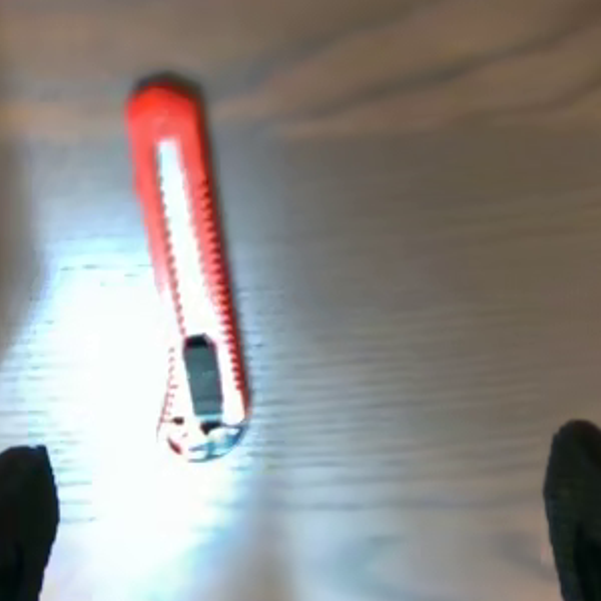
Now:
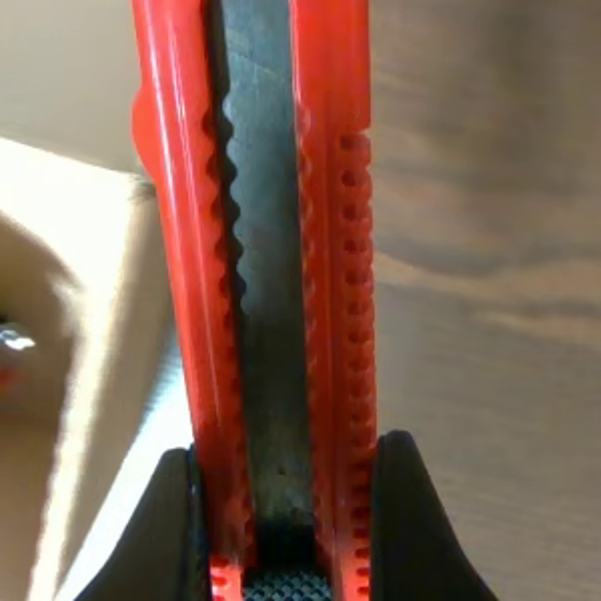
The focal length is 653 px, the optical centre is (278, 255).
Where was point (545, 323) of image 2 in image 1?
[348, 118]
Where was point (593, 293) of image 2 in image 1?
[390, 66]
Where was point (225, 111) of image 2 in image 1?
moved
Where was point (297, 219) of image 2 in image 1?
moved
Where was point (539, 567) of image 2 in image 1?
[442, 386]
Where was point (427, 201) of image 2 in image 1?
[161, 20]
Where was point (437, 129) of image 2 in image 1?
out of view
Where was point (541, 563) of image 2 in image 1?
[442, 381]
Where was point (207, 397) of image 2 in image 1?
moved
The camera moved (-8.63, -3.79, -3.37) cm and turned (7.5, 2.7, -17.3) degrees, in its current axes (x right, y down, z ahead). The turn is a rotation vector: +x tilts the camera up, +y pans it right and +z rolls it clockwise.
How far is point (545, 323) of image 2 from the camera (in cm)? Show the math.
In image 1: (348, 118)
Lens distortion: small
With the camera's turn undone = (348, 118) rotated by (-7.5, -2.7, 17.3) degrees = (341, 226)
Parallax in x = 341 - 545 = -204 px
Pixels from centre = 341 - 278 = 63 px
Depth = (focal length × move right - pixels from centre × move ahead) / parallax = (653 × (-8.63) - 63 × (-3.37)) / (-204) = (-5635.39 - (-212.31)) / (-204) = -5423.08 / (-204) = 26.6 cm
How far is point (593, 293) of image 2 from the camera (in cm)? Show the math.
In image 1: (390, 66)
Lens distortion: small
With the camera's turn undone = (390, 66) rotated by (-7.5, -2.7, 17.3) degrees = (393, 191)
Parallax in x = 393 - 593 = -200 px
Pixels from centre = 393 - 278 = 115 px
Depth = (focal length × move right - pixels from centre × move ahead) / parallax = (653 × (-8.63) - 115 × (-3.37)) / (-200) = (-5635.39 - (-387.55)) / (-200) = -5247.84 / (-200) = 26.2 cm
